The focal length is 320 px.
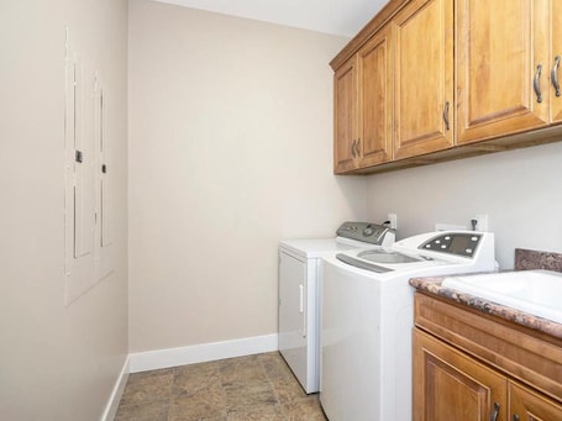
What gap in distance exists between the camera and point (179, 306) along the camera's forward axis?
248 cm

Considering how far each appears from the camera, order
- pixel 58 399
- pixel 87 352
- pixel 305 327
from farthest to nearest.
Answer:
pixel 305 327 → pixel 87 352 → pixel 58 399

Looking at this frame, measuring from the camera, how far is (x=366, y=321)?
1326mm

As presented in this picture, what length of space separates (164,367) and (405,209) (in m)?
2.15

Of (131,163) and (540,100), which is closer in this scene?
(540,100)

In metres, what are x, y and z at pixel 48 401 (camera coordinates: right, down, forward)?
(-0.73, 0.61, 1.07)

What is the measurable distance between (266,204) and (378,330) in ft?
5.22

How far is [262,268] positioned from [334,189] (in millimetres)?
928

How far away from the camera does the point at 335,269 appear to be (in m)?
1.60

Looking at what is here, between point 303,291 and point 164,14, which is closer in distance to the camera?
point 303,291

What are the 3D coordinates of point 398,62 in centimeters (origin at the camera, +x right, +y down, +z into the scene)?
(69, -86, 180)

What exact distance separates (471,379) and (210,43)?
8.78 ft

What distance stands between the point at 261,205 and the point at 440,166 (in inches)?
54.6

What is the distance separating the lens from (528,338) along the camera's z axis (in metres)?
0.82

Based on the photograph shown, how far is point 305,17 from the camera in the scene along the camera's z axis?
2.56 metres

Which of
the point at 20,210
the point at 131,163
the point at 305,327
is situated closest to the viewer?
the point at 20,210

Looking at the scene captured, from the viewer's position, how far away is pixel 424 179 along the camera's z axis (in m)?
2.11

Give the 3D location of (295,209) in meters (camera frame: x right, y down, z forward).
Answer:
(0.14, -0.01, 2.73)

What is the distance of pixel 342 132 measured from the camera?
2.59 m

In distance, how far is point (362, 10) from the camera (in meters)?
2.45

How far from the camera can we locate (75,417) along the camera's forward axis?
51.5 inches

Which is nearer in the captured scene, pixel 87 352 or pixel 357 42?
pixel 87 352

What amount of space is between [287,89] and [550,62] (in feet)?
6.41
